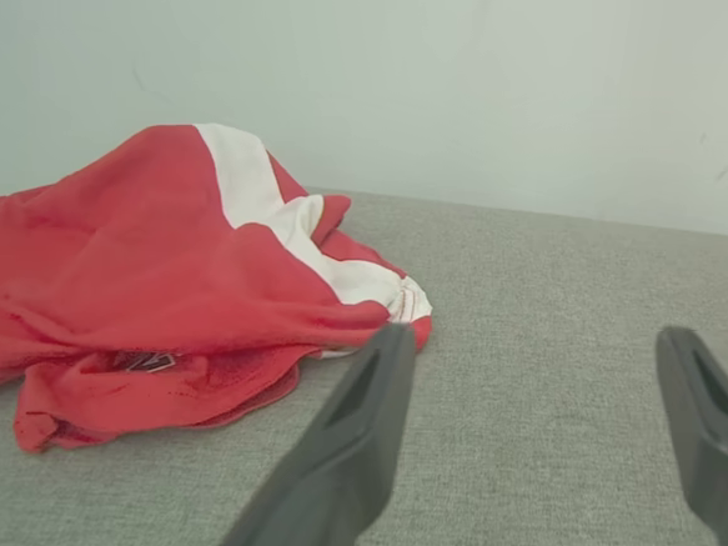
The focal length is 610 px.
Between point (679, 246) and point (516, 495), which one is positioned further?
point (679, 246)

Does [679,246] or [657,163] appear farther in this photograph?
[657,163]

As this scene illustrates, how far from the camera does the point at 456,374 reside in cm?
26.5

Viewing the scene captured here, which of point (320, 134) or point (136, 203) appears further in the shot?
point (320, 134)

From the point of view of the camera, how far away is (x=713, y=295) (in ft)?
1.059

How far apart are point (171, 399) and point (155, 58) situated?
1.571 ft

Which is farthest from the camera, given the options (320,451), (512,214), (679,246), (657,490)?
(512,214)

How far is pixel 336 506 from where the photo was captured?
0.076 m

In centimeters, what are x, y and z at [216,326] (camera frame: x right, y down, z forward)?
(-5.6, 2.2, 25.7)

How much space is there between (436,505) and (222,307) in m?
0.117

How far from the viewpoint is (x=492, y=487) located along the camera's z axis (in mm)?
213

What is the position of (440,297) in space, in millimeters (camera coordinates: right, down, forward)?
(41, 13, 321)

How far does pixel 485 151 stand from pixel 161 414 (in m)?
0.457

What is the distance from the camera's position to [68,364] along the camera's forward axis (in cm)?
25.7

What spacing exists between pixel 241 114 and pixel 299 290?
39.8cm

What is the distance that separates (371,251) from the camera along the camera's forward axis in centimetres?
34.9

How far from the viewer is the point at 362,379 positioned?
95 millimetres

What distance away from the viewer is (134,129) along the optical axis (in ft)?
2.194

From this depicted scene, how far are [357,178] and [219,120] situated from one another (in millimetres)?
142

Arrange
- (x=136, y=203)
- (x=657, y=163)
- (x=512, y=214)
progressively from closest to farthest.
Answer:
1. (x=136, y=203)
2. (x=512, y=214)
3. (x=657, y=163)

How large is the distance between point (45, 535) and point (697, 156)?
602mm

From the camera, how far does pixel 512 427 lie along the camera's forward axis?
236 mm

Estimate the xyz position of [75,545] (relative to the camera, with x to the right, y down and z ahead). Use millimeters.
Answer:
(-92, 88, 211)
